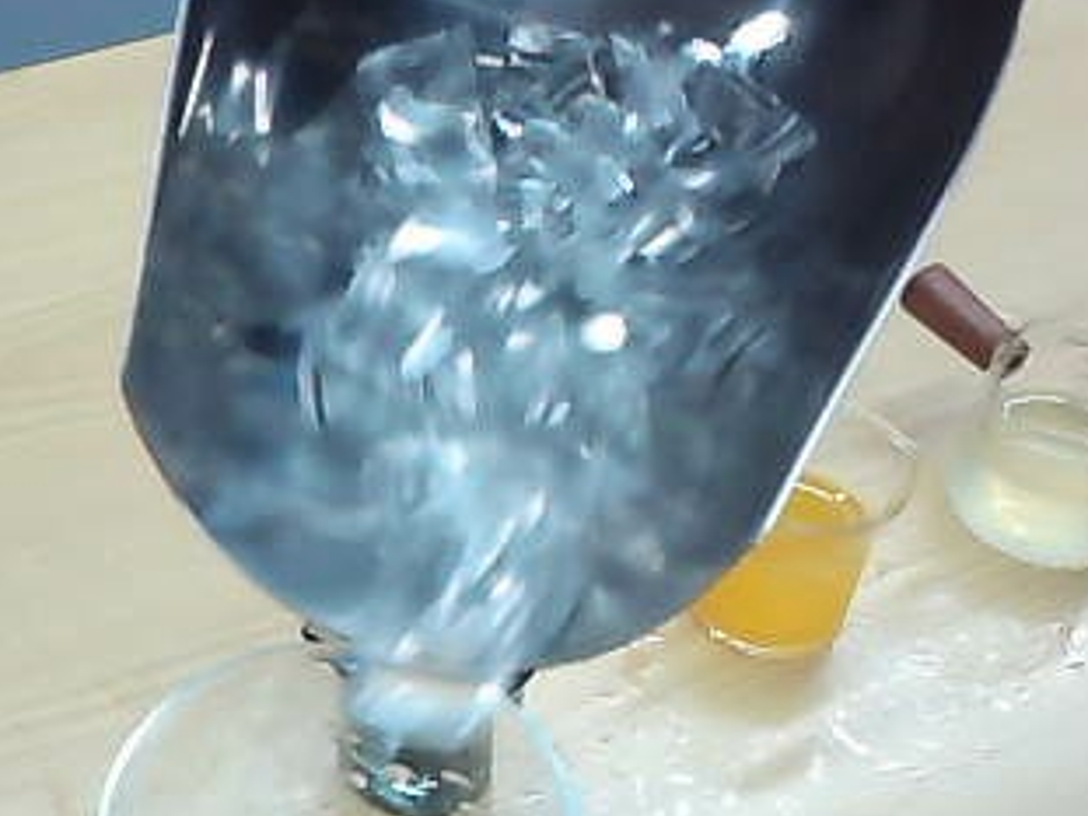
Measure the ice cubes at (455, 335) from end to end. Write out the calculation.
Real span ≈ 8.4 cm
Edges: (145, 284), (739, 383)
Span in the image = √((739 − 145)² + (383 − 284)²) = 602 px
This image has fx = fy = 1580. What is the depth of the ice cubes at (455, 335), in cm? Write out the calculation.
Distance from the camera = focal length × real span / span in the image = 1580 × 8.4 / 602 = 22.0 cm
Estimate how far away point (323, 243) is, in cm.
23.1
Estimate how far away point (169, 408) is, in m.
0.217
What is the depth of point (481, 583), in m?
0.216
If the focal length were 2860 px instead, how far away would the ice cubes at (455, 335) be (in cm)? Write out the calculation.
Distance from the camera = focal length × real span / span in the image = 2860 × 8.4 / 602 = 39.9 cm
